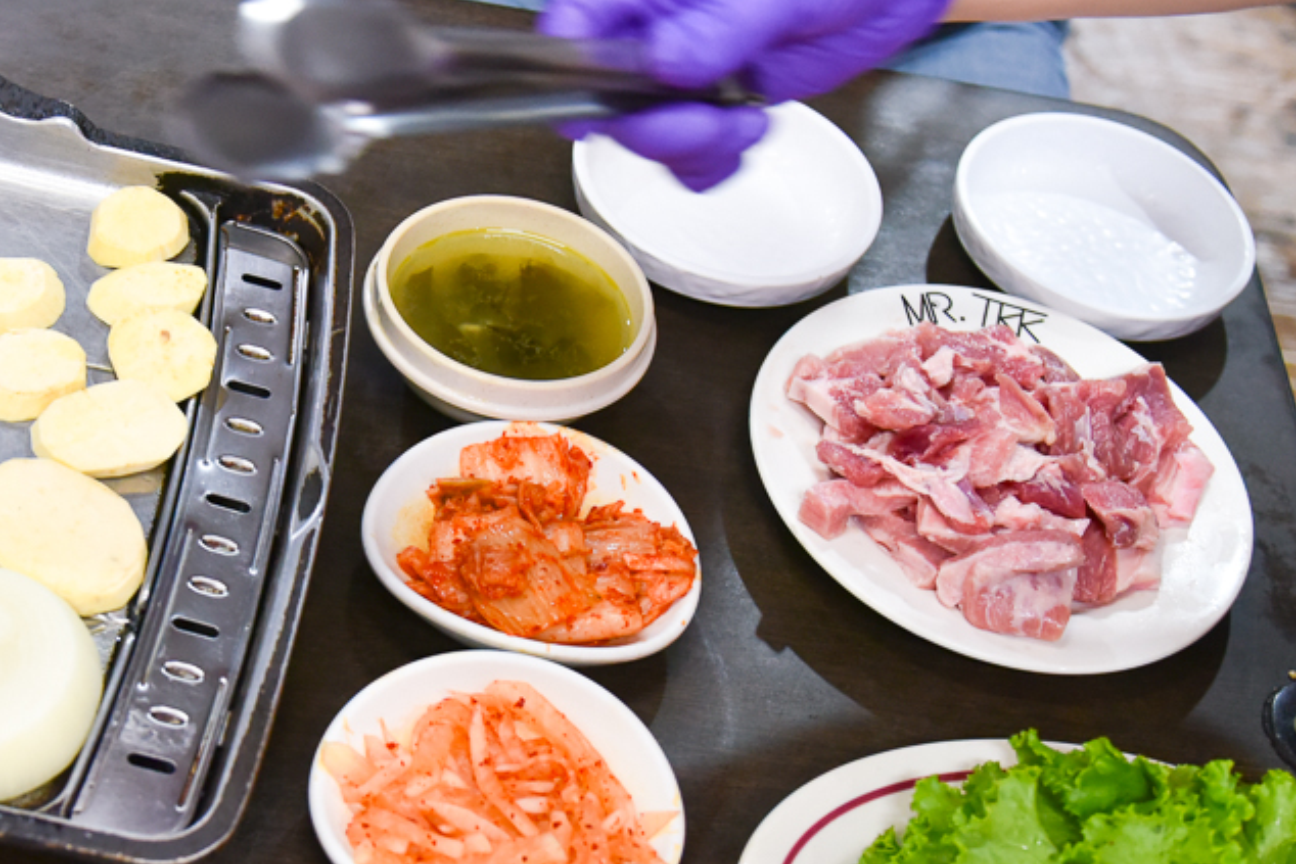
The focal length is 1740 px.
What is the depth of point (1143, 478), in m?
0.651
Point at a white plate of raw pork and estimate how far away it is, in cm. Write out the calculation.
Position in the image: (1004, 478)
Endpoints: (763, 372), (1239, 587)
Apparent span = √((1239 - 763)² + (587 - 372)²) = 522 px
Actual span ≈ 19.4 cm
Distance from the camera = focal length × actual span / apparent span = 1740 × 19.4 / 522 = 64.7 cm
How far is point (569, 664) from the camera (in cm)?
58.9
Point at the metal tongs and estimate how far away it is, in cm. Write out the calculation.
Position in the image: (397, 80)
Endpoints: (182, 97), (736, 80)
Apparent span = √((736 - 182)² + (97 - 80)²) = 554 px
Actual span ≈ 15.9 cm
Distance from the camera = focal length × actual span / apparent span = 1740 × 15.9 / 554 = 49.9 cm
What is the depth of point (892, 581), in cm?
62.7
